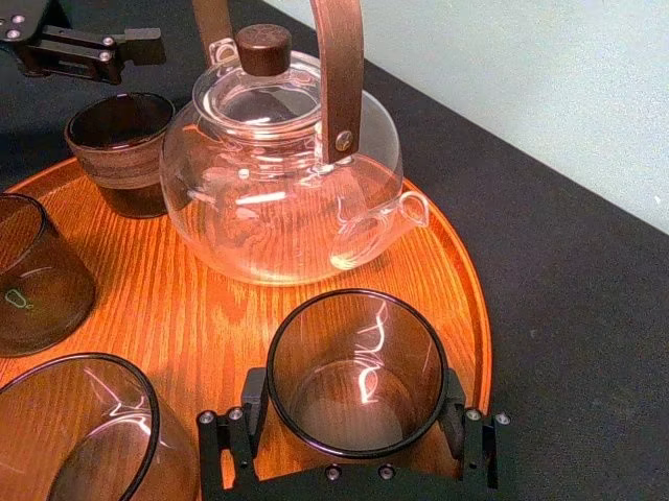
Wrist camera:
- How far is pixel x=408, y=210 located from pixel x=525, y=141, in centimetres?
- 22.8 centimetres
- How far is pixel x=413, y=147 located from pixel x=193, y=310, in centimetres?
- 22.2 centimetres
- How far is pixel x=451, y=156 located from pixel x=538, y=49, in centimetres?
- 9.6 centimetres
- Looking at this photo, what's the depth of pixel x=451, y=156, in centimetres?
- 34.0 centimetres
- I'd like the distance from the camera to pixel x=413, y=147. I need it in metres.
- 0.348 metres
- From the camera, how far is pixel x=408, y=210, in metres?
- 0.172 metres
